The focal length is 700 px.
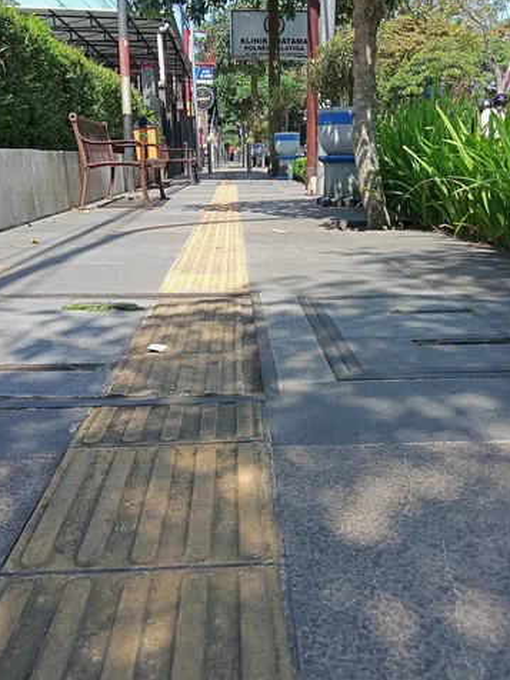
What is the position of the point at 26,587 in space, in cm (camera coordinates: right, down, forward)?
(-49, 53, 150)

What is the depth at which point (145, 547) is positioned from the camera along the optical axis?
1.63 m

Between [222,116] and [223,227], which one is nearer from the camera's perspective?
[223,227]

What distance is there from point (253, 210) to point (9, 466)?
8401 mm

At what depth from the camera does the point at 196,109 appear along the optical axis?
33.1 meters

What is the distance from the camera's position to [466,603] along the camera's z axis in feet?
4.69

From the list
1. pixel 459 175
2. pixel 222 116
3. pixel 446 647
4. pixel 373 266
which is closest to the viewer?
pixel 446 647

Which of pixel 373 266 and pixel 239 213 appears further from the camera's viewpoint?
pixel 239 213

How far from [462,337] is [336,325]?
62 centimetres

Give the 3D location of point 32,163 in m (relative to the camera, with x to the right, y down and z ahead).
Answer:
(-2.70, -2.14, 8.48)

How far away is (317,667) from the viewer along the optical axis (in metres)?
1.26

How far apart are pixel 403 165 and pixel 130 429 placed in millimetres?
6046

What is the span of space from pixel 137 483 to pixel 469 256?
167 inches

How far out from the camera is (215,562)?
157cm

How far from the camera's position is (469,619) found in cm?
138

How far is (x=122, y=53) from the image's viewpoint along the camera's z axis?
12.2 metres

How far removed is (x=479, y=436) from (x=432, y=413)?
22 centimetres

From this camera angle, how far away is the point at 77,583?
1508mm

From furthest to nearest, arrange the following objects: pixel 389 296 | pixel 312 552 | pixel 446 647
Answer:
pixel 389 296, pixel 312 552, pixel 446 647

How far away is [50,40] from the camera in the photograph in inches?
361

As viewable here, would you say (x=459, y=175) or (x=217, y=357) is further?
(x=459, y=175)

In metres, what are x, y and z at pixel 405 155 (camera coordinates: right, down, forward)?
(1.66, -2.05, 7.70)

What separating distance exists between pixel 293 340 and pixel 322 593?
6.09ft
